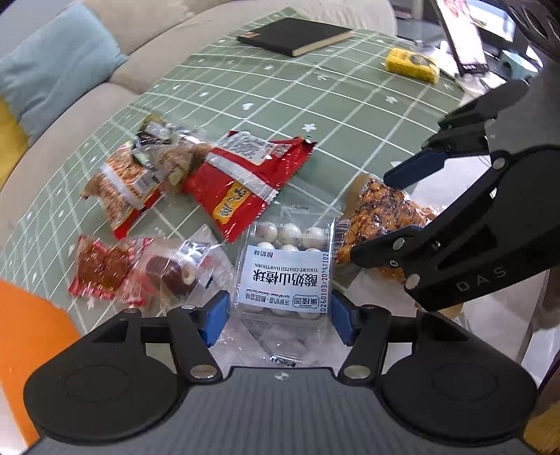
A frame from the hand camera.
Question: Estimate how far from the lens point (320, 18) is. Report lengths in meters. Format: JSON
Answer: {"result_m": 0.571}

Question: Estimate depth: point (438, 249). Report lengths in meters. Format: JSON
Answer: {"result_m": 0.094}

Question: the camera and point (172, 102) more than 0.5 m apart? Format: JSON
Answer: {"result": false}

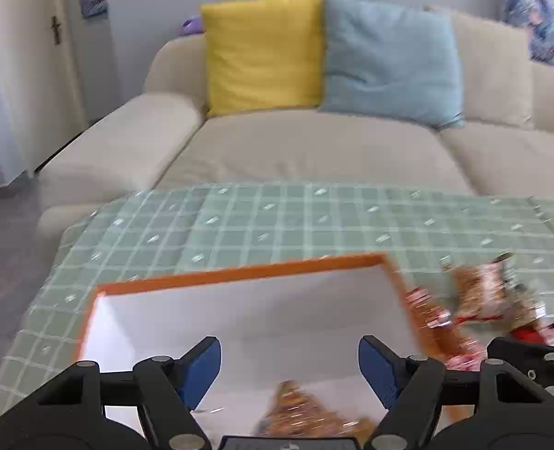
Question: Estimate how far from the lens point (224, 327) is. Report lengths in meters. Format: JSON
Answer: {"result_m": 0.364}

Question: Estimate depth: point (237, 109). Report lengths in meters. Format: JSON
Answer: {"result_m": 1.056}

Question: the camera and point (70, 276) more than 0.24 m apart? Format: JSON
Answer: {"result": true}

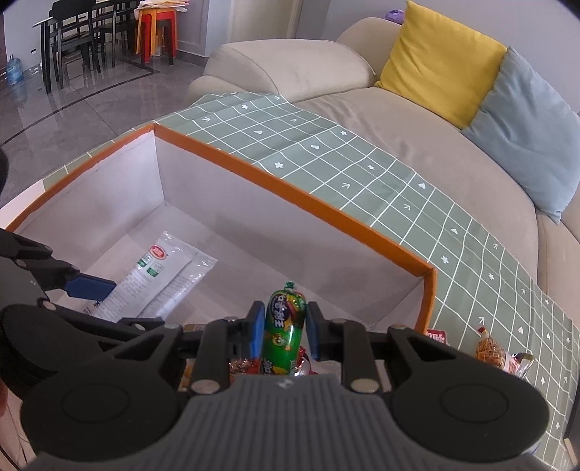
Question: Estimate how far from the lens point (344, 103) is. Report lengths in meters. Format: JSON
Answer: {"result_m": 0.605}

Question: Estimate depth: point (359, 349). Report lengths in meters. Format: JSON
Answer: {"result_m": 0.075}

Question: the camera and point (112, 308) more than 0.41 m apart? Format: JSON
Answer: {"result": false}

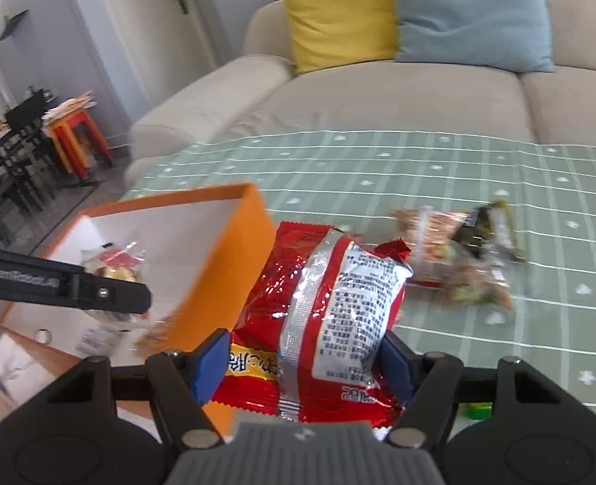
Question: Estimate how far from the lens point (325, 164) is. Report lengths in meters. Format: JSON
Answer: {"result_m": 0.564}

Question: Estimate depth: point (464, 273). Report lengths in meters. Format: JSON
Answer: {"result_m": 0.278}

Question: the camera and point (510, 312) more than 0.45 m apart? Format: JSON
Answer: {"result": false}

